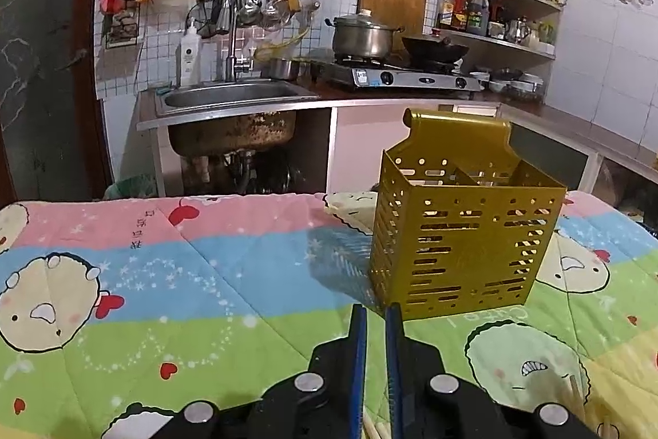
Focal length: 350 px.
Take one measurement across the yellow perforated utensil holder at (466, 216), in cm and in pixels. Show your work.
True size ~ 18.2 cm
Edge pixels: (456, 313), (481, 116)
Size in the image = sqrt((481 - 456)**2 + (313 - 116)**2) = 199 px
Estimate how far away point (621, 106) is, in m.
1.499
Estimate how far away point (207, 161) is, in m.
1.379
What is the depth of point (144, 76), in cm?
110.0
